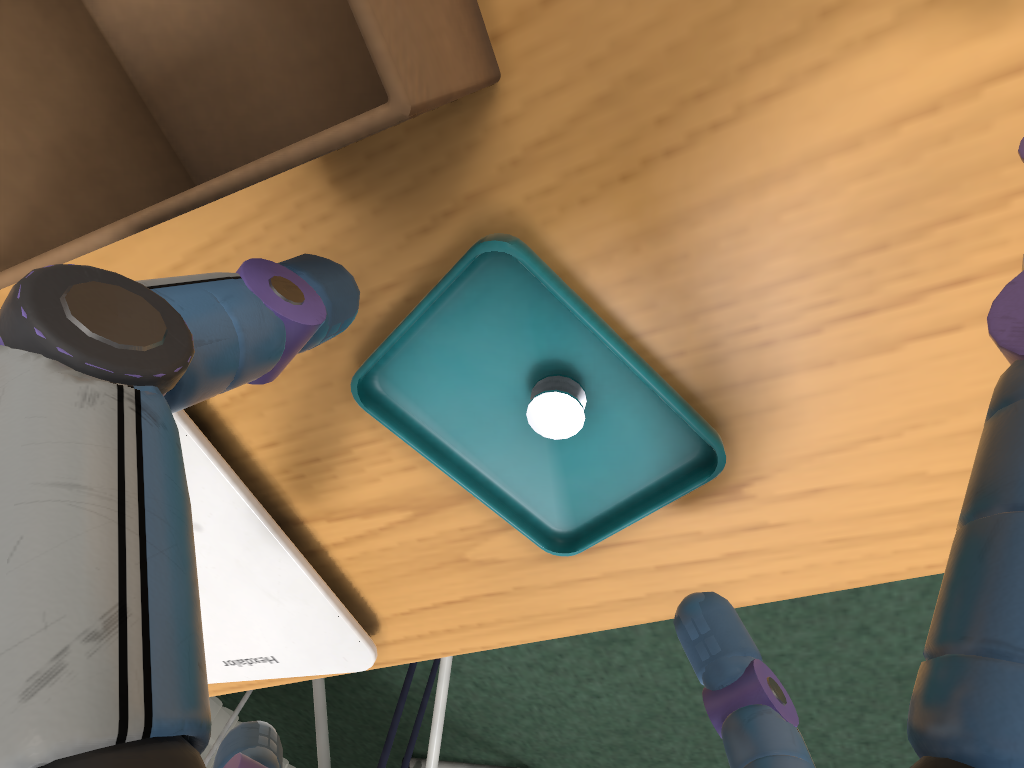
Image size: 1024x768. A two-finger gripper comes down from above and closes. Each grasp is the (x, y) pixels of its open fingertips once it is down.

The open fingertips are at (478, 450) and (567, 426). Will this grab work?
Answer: No

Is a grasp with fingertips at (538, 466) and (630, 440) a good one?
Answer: No

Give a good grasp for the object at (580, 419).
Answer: [[501, 391], [614, 410]]

